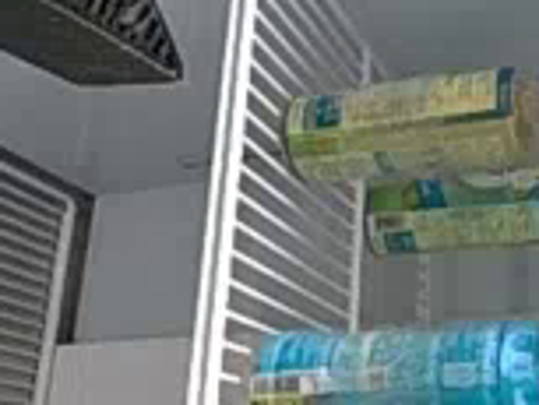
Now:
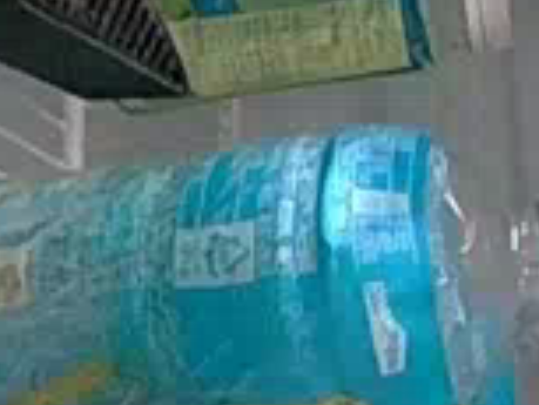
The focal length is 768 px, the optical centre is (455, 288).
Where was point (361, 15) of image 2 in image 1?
[515, 213]
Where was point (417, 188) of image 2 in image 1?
[536, 350]
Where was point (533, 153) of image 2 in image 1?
out of view
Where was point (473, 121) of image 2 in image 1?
out of view
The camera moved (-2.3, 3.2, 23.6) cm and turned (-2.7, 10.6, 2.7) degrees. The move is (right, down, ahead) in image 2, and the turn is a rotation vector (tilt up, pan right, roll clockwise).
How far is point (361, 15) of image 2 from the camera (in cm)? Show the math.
In image 1: (515, 213)
Lens distortion: small
Corrected for the turn = (515, 213) rotated by (2.7, -10.6, -2.7) degrees = (368, 176)
Disparity in y = 176 - 15 = 161 px
Pixels from centre = 176 - 288 = -112 px
Depth = (focal length · move down - pixels from centre · move ahead) / disparity = (768 · 3.2 - (-112) · 23.6) / 161 = (2457.6 - (-2643.2)) / 161 = 5100.8 / 161 = 31.7 cm
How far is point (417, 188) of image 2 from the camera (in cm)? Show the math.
In image 1: (536, 350)
Lens distortion: small
Corrected for the turn = (536, 350) rotated by (2.7, -10.6, -2.7) degrees = (395, 313)
Disparity in y = 313 - 188 = 125 px
Pixels from centre = 313 - 288 = 25 px
Depth = (focal length · move down - pixels from centre · move ahead) / disparity = (768 · 3.2 - 25 · 23.6) / 125 = (2457.6 - 590) / 125 = 1867.6 / 125 = 14.9 cm
